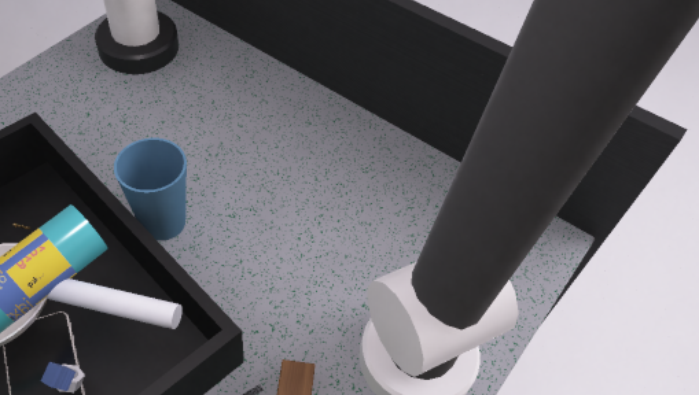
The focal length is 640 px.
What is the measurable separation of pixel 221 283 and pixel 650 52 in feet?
1.76

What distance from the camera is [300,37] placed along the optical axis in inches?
36.38

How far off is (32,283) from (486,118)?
0.46 metres

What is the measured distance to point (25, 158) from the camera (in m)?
0.78

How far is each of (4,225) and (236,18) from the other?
0.46m

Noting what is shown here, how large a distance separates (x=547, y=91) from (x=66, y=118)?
0.72 meters

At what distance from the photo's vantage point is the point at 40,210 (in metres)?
0.77

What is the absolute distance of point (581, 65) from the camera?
1.056 feet

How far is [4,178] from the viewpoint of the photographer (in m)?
0.78

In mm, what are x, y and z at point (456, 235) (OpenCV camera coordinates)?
(75, 27, 466)

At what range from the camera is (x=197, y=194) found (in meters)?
0.81

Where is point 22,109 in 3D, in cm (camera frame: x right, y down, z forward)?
(-46.0, -12.5, 87.1)

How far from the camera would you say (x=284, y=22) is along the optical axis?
3.028 feet

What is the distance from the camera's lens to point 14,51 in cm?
204.5

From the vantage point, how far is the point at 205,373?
61.9 cm

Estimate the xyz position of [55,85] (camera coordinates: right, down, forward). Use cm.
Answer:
(-42.7, -16.3, 90.5)
